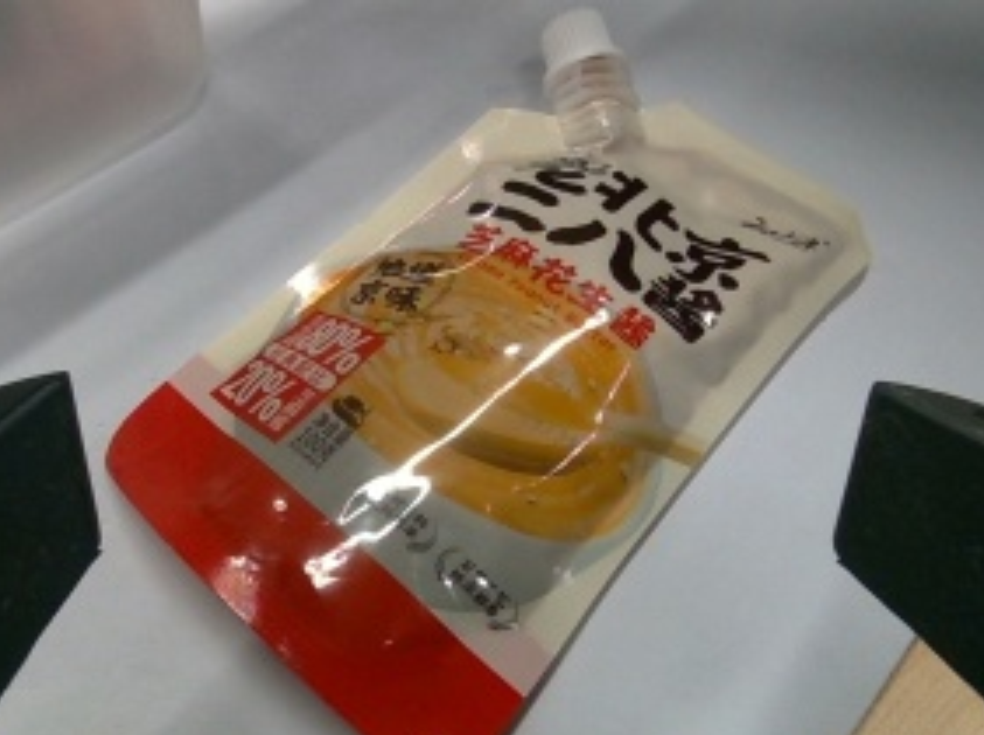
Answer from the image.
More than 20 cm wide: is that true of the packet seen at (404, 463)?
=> no
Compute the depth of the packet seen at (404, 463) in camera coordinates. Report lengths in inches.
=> Its depth is about 5.3 in.
